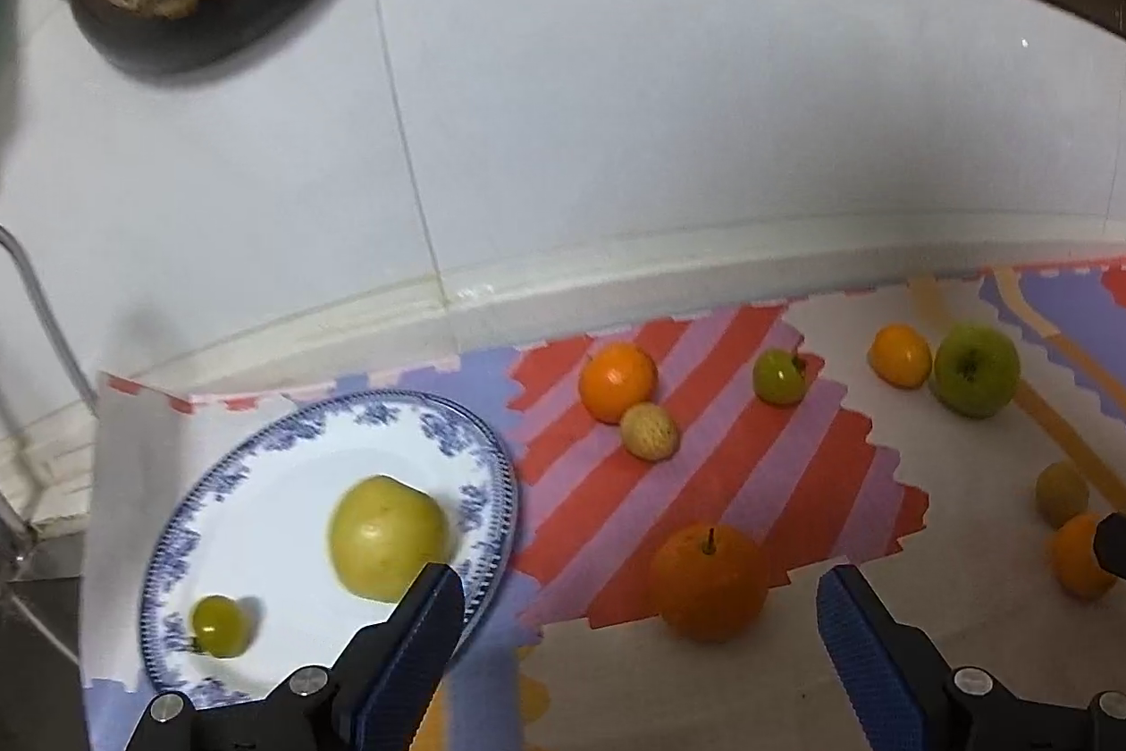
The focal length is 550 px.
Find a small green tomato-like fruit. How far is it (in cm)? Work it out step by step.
Location: (778, 375)
Endpoints: (781, 350), (781, 408)
Apparent span = 408 - 350 = 58 px
Real span ≈ 2.9 cm
Distance from the camera = focal length · real span / apparent span = 550 · 2.9 / 58 = 27.5 cm
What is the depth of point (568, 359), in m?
0.305
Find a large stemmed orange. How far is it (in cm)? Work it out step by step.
Location: (710, 581)
Endpoints: (649, 563), (764, 601)
Apparent span = √((764 - 649)² + (601 - 563)²) = 121 px
Real span ≈ 4.1 cm
Distance from the camera = focal length · real span / apparent span = 550 · 4.1 / 121 = 18.6 cm
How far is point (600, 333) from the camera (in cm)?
31.6
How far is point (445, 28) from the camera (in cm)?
19.9
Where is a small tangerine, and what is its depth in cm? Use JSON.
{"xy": [899, 356], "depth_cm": 27.2}
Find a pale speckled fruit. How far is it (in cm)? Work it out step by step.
Location: (649, 432)
Endpoints: (629, 409), (669, 458)
Apparent span = √((669 - 629)² + (458 - 409)²) = 63 px
Real span ≈ 2.8 cm
Distance from the camera = focal length · real span / apparent span = 550 · 2.8 / 63 = 24.4 cm
